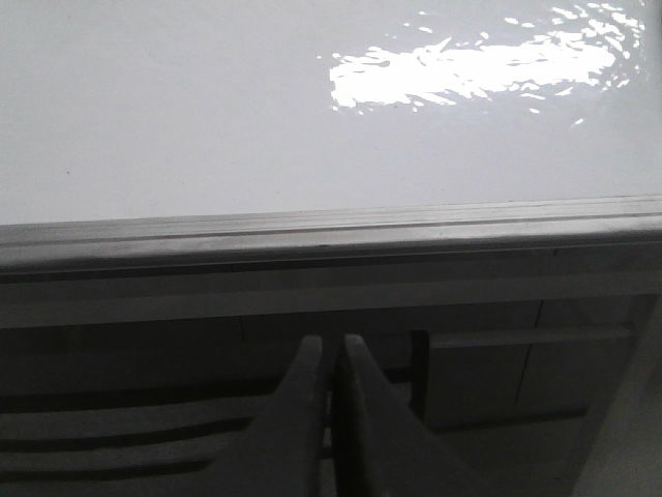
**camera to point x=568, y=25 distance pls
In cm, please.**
approximately 26.4 centimeters

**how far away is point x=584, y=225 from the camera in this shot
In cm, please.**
approximately 24.3 centimeters

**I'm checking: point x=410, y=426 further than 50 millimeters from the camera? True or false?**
true

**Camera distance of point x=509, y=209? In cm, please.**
approximately 24.6 centimeters

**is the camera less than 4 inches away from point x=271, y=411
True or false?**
true

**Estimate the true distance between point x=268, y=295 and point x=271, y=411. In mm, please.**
approximately 182 millimeters

